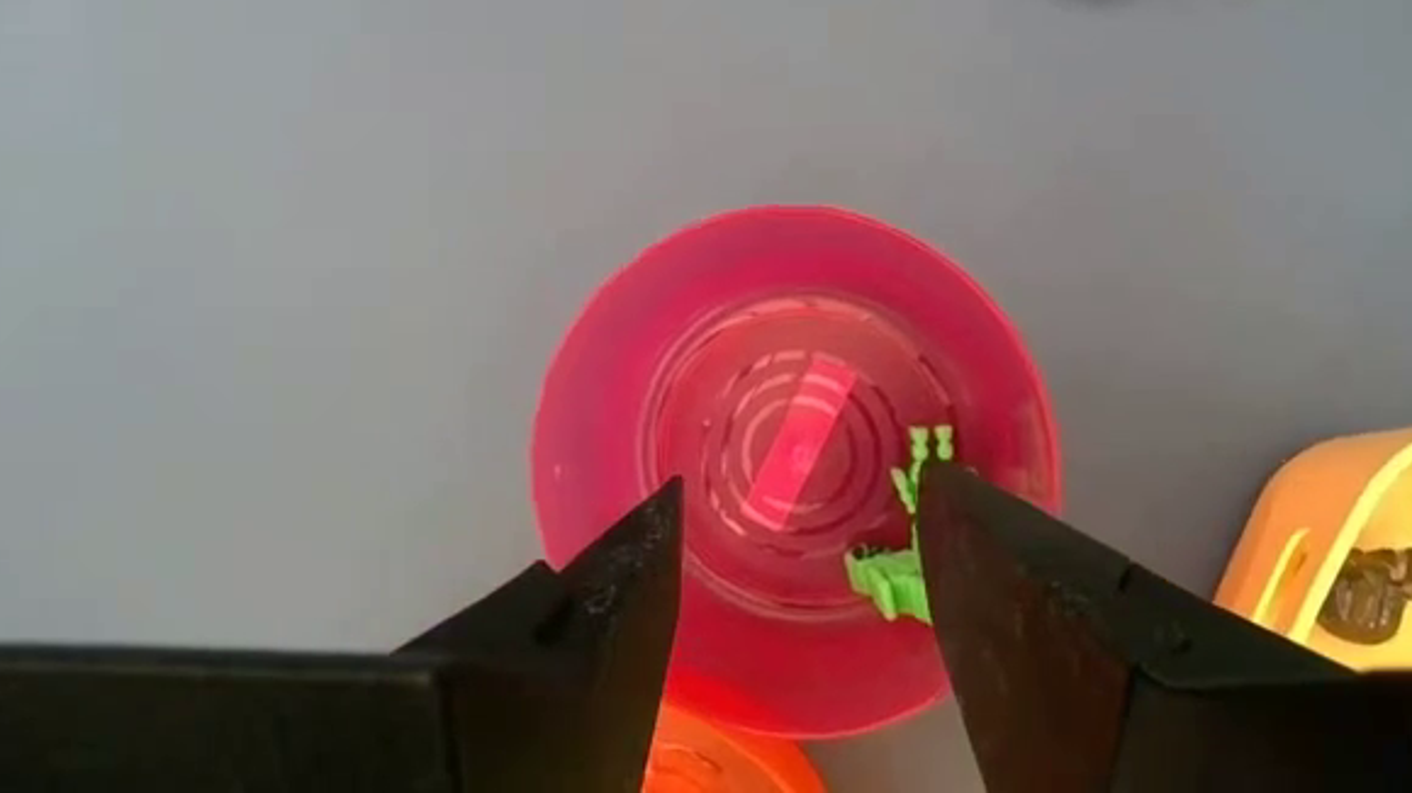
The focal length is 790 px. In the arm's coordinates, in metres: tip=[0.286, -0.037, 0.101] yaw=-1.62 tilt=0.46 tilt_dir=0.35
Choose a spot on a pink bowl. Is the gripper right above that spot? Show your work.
Pink bowl: at (789, 465)
Where the gripper would land: (820, 461)
Offset right in the picture ≈ -0.008 m
Offset up in the picture ≈ -0.001 m
Picture right, in the arm's axes = (cos(yaw), sin(yaw)) = (cos(-1.62), sin(-1.62)) = (-0.049, -0.999)
Picture up, in the arm's axes = (-sin(yaw), cos(yaw)) = (0.999, -0.049)
Move = offset right × picture right + offset up × picture up = -0.008 × (-0.049, -0.999) + (-0.001) × (0.999, -0.049) = (-0.001, 0.008) m
Target = tip + move = (0.286, -0.037) + (-0.001, 0.008) = (0.285, -0.029) m
Distance to move = √((-0.001)² + 0.008²) = 0.008 m
Lined up (within 0.02 m)? 0.008 < 0.02, so yes
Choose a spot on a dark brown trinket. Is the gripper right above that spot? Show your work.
Dark brown trinket: at (1376, 594)
Where the gripper would land: (820, 461)
Offset right in the picture ≈ 0.125 m
Offset up in the picture ≈ -0.028 m
Picture right, in the arm's axes = (cos(yaw), sin(yaw)) = (cos(-1.62), sin(-1.62)) = (-0.049, -0.999)
Picture up, in the arm's axes = (-sin(yaw), cos(yaw)) = (0.999, -0.049)
Move = offset right × picture right + offset up × picture up = 0.125 × (-0.049, -0.999) + (-0.028) × (0.999, -0.049) = (-0.034, -0.124) m
Target = tip + move = (0.286, -0.037) + (-0.034, -0.124) = (0.252, -0.161) m
Distance to move = √((-0.034)² + (-0.124)²) = 0.129 m
Lined up (within 0.02 m)? 0.129 ≥ 0.02, so no
